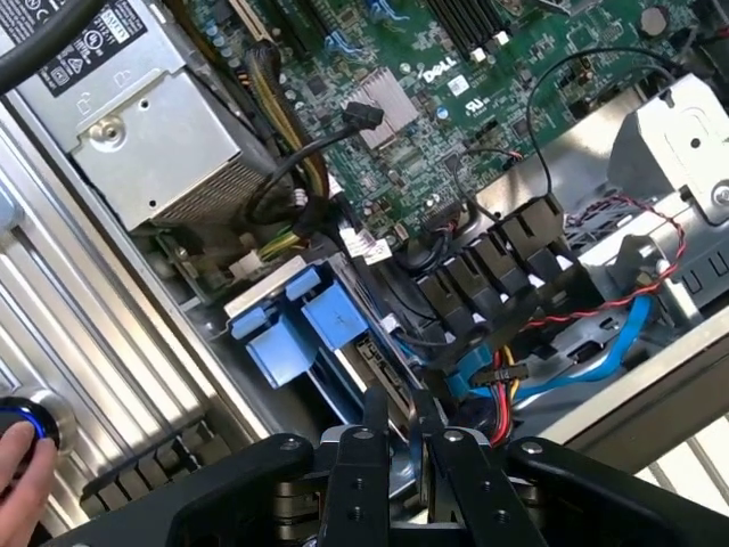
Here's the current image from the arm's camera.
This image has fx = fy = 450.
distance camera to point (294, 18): 33.1 cm
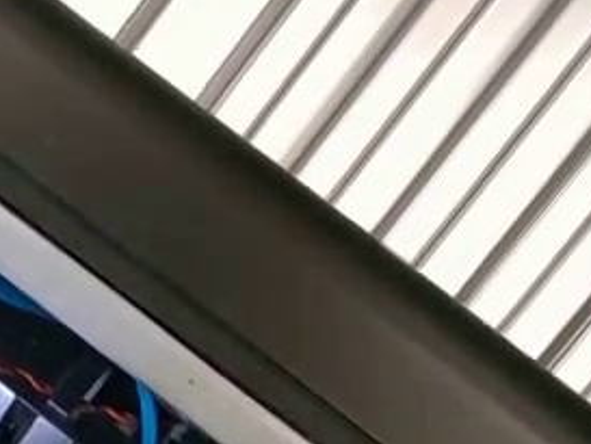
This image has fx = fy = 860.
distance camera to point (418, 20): 34.1 cm
